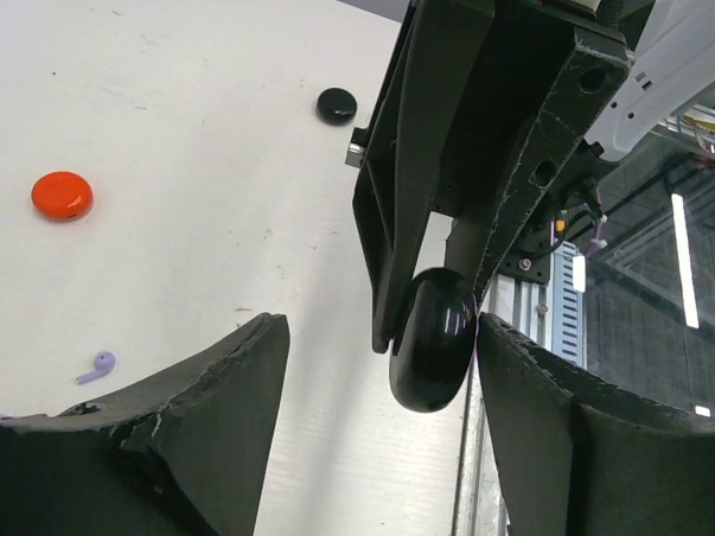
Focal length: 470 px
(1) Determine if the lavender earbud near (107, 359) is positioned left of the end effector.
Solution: Yes
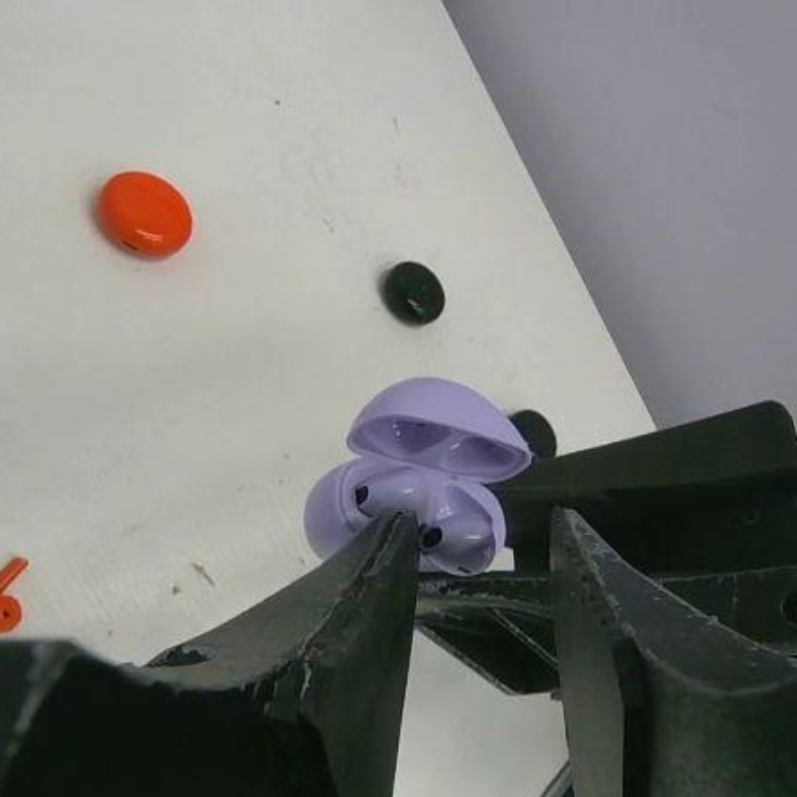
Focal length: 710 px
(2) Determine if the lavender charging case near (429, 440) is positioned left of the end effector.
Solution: Yes
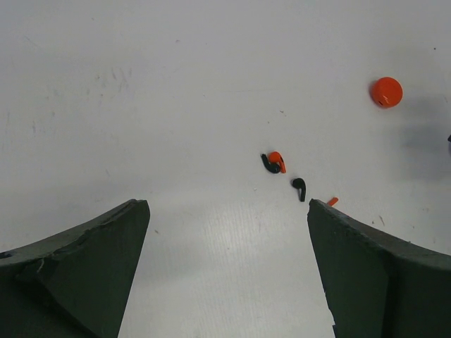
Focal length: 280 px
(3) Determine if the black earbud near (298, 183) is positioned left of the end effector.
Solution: No
